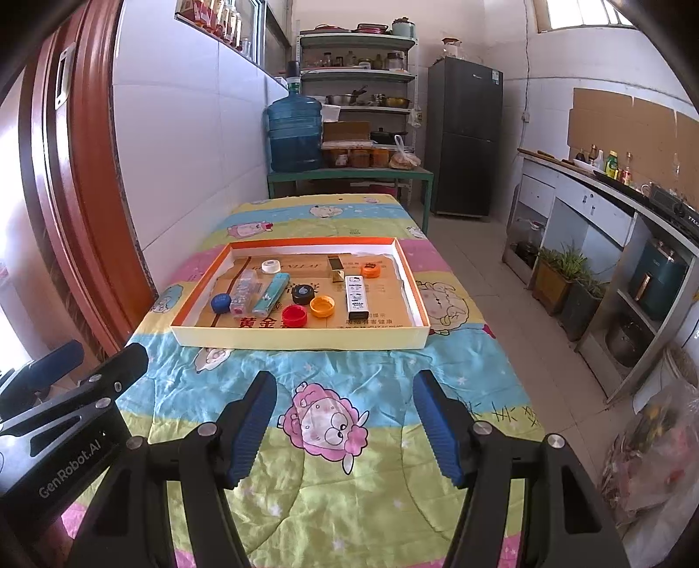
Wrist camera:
Input: How far apart are the point at column 196, row 400 and the point at column 323, row 403 in real space, point to point, in cm? Return JSON.
Output: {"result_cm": 13.0}
Input: Now find how far the point at column 346, row 131 is from the point at column 549, row 147. Answer in cm. Return JSON.
Output: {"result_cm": 157.6}
Input: How far into the scene is the point at column 226, row 282, counting from the camera, in cm? Return JSON.
Output: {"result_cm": 38.6}
Input: For this image, is the point at column 196, row 400 less than 10 cm away from the camera? Return JSON.
Output: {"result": false}
Input: Tell which is farther away: the point at column 549, row 147 or the point at column 562, row 428. Return JSON.
Output: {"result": "point at column 549, row 147"}
Input: Could you check which is nearer to the camera, the point at column 346, row 131 or the point at column 323, row 403? Return JSON.
Output: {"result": "point at column 323, row 403"}
